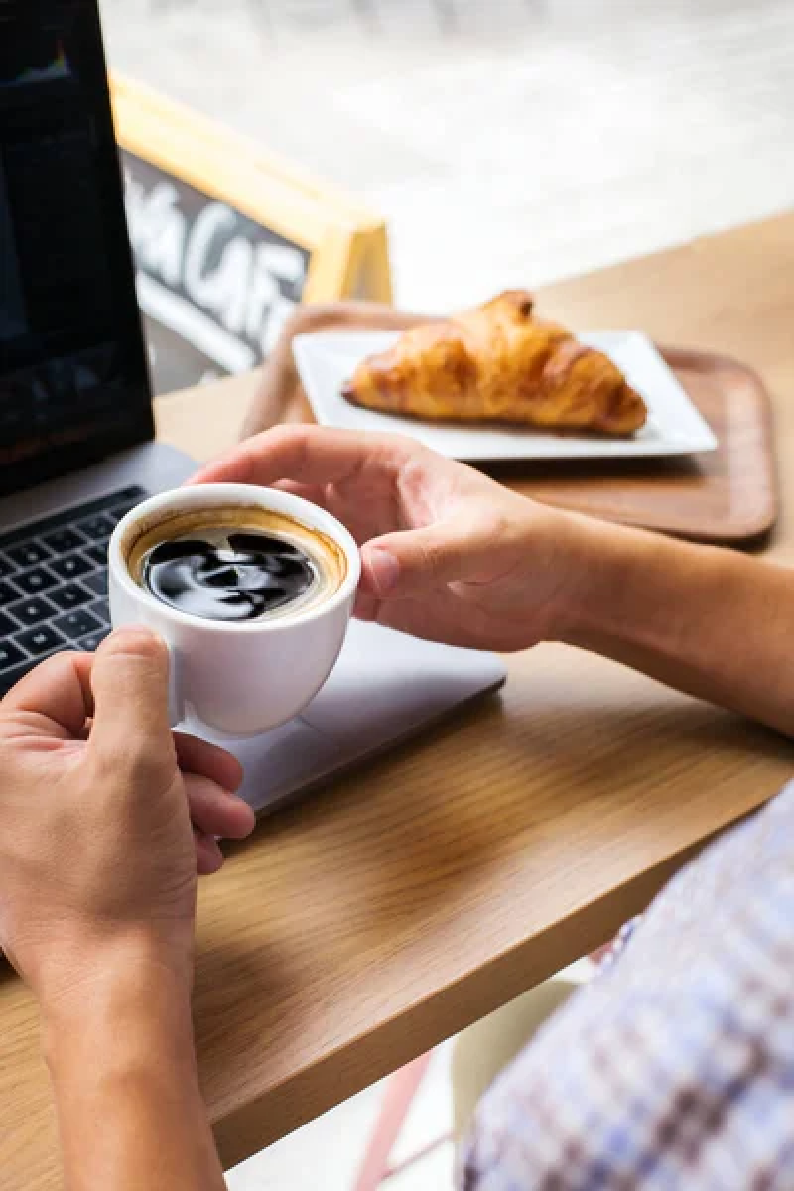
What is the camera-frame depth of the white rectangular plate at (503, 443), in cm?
96.0
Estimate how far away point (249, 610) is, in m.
0.550
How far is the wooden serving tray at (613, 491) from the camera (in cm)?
92.4
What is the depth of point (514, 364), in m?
0.954
